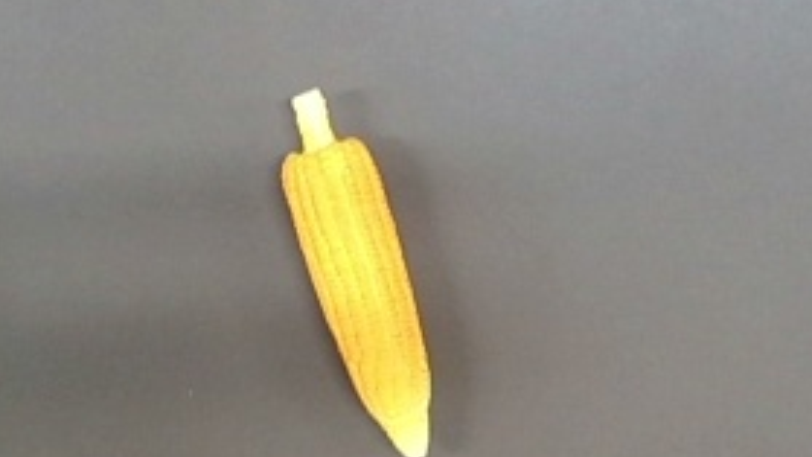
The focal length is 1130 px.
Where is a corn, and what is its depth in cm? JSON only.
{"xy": [359, 280], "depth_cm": 59.1}
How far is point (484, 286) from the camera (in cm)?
63.1
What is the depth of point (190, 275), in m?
0.639
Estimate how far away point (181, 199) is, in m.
0.634
